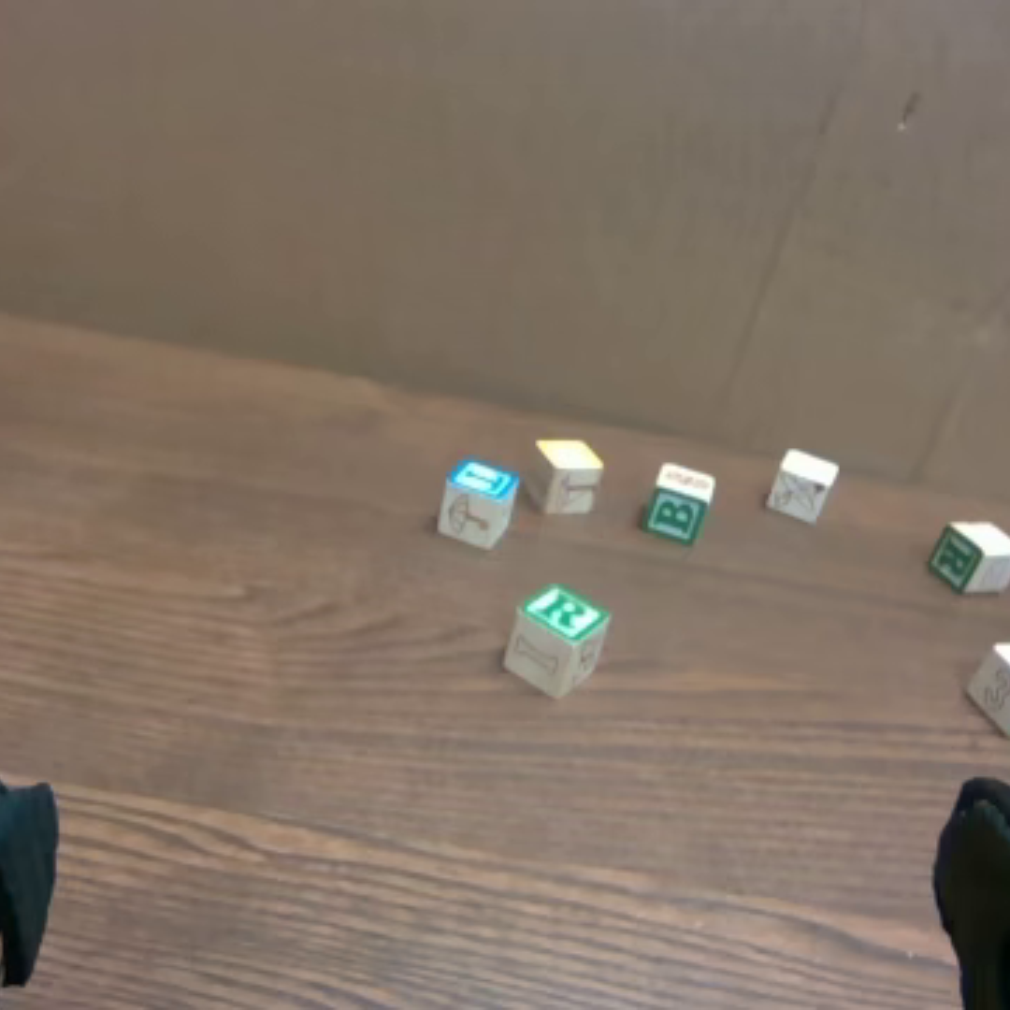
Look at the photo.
| width of the blue-lettered cube near [478, 486] in scene | 3 cm. |
| lens-to-blue-lettered cube near [478, 486] distance | 45 cm. |
